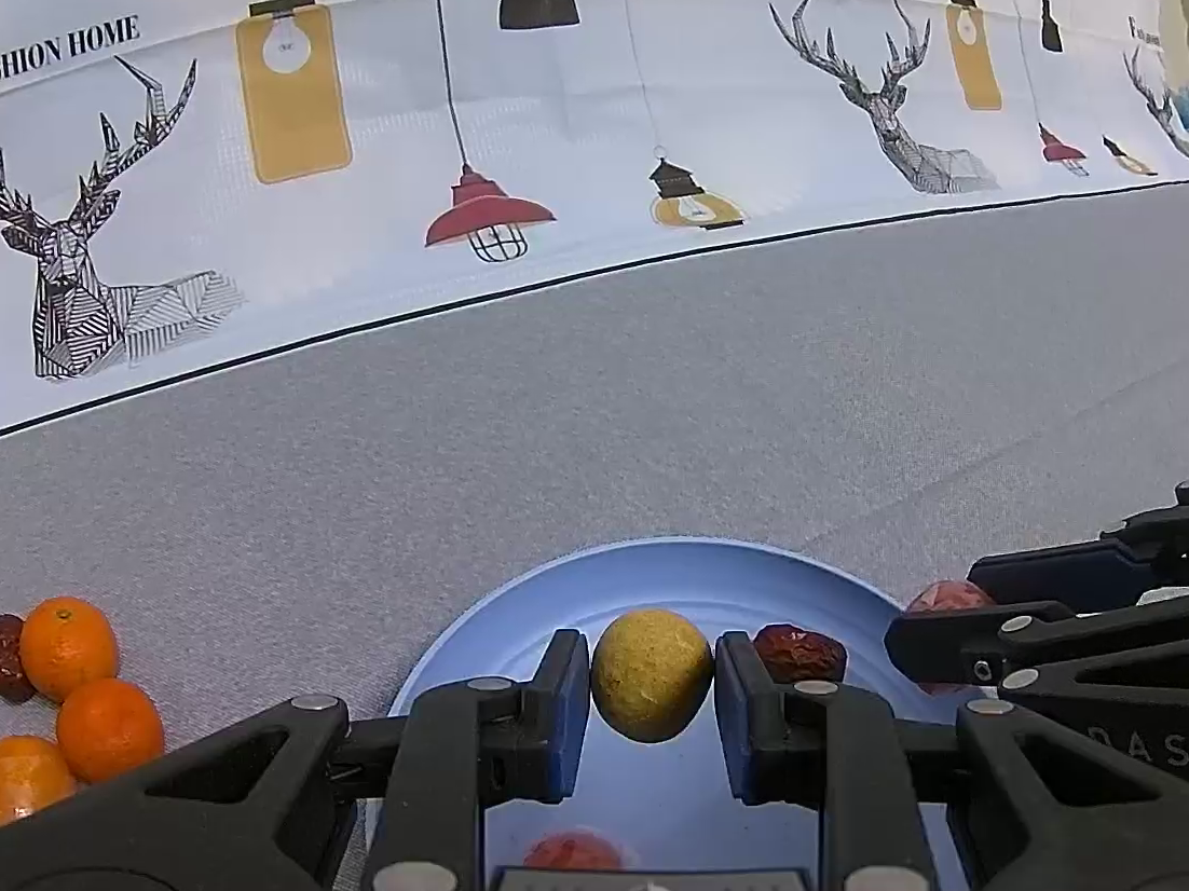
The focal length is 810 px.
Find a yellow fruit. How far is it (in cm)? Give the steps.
Pixel: (653, 661)
Edge pixels: (620, 731), (678, 615)
Span in pixels = √((678 - 620)² + (731 - 615)²) = 130 px
Real span ≈ 2.5 cm
Distance from the camera = focal length × real span / span in pixels = 810 × 2.5 / 130 = 15.6 cm
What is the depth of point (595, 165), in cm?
50.1
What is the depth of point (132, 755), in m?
0.193
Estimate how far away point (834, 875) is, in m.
0.062
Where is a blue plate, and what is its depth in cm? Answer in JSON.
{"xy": [665, 803], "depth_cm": 23.2}
